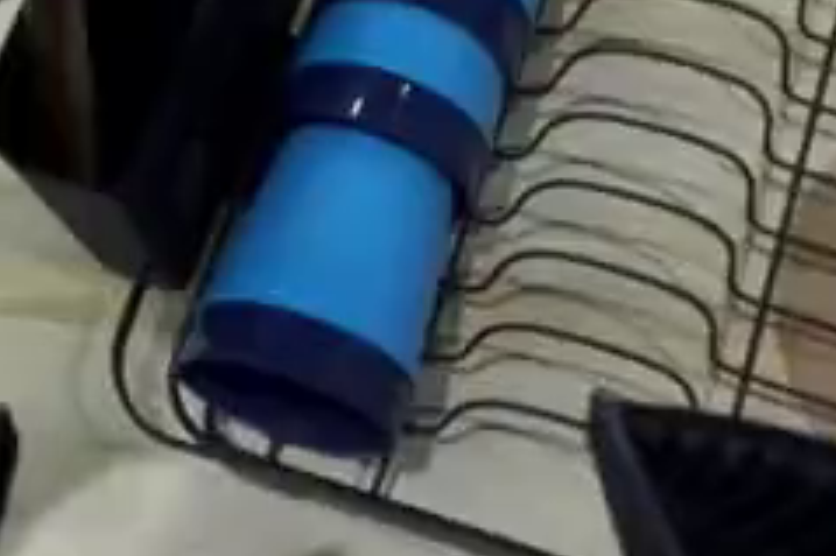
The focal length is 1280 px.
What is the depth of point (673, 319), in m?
0.470
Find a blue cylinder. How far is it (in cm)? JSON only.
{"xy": [306, 344], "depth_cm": 38.1}
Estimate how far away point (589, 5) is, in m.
0.513
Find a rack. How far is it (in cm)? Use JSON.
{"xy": [778, 29], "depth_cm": 50.4}
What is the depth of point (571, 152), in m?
0.494
